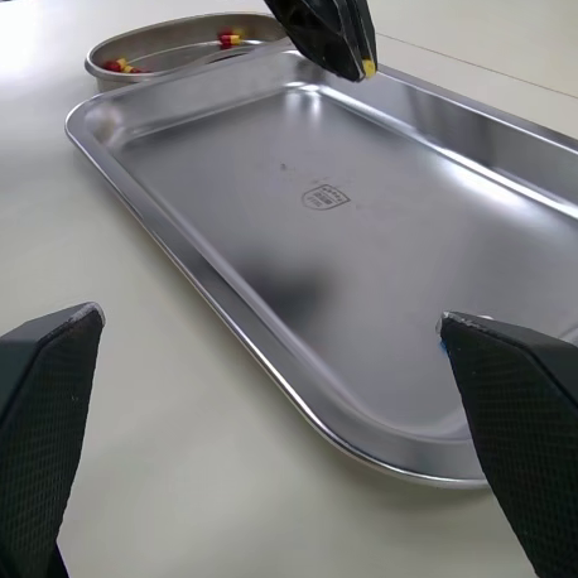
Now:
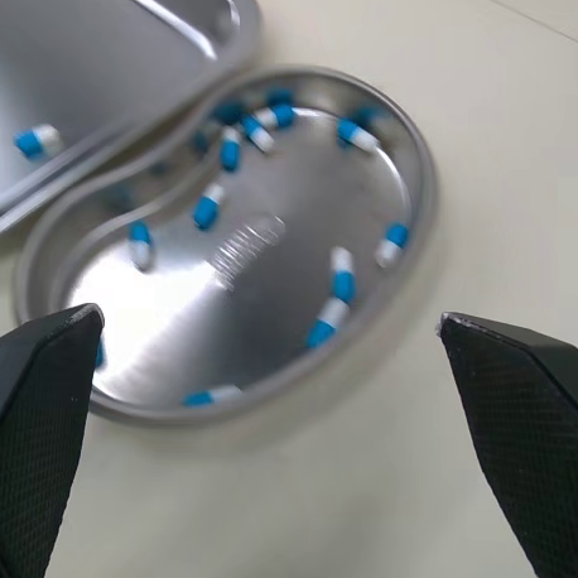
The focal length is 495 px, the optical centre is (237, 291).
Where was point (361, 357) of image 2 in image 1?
out of view
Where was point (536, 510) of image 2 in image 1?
on the gripper
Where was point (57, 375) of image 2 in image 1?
on the gripper
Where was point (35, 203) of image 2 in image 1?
hidden
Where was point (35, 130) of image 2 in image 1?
hidden
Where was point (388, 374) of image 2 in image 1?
out of view
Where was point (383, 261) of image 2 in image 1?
out of view
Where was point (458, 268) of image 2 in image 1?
out of view
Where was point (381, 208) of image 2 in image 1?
out of view
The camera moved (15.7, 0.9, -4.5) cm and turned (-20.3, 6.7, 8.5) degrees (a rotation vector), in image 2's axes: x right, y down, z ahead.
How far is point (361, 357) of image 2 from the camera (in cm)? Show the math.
Match in image 1: out of view, so can't triangulate
Depth ≈ 18.1 cm
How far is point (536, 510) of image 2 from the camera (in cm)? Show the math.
Match in image 1: it moves with the camera, so can't triangulate
Depth ≈ 7.2 cm
